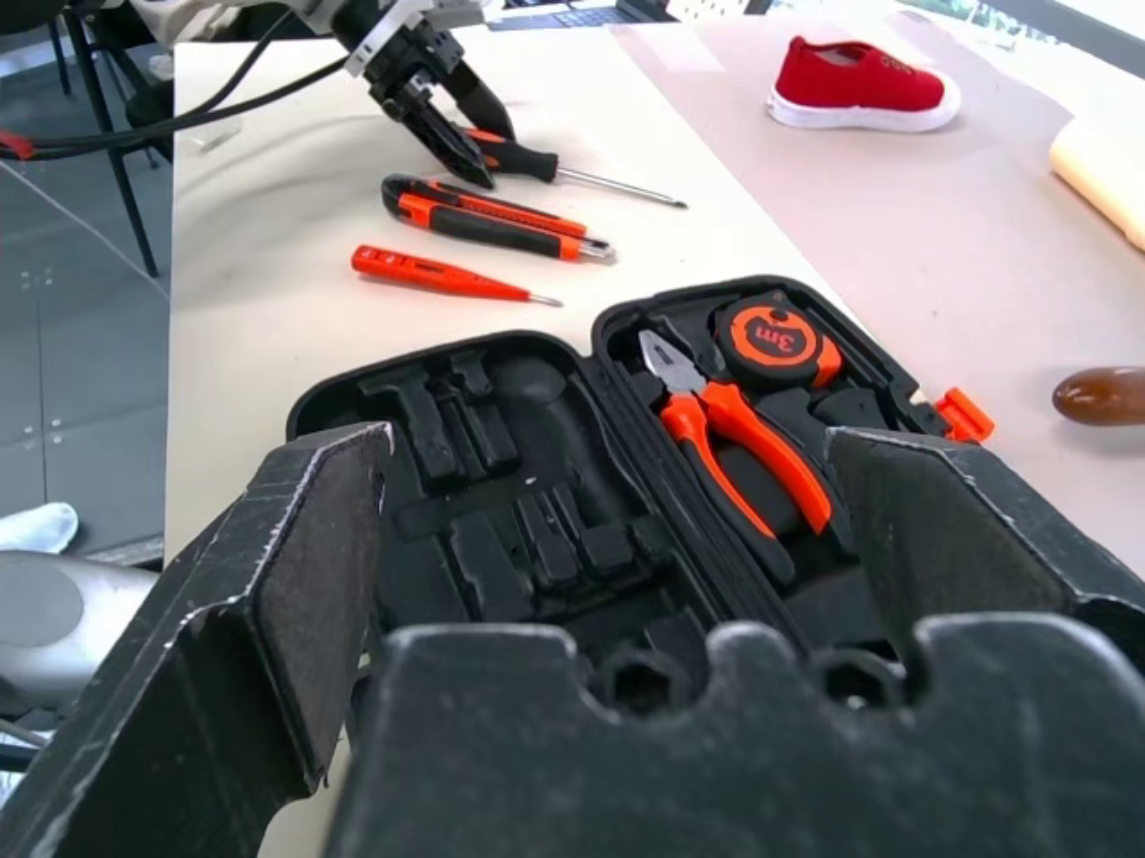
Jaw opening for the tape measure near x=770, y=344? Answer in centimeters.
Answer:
around 6.1cm
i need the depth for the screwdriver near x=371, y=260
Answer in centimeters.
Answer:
around 40.8cm
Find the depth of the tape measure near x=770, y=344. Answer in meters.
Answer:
around 0.363m
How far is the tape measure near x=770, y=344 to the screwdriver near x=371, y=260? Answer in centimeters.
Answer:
around 22.6cm
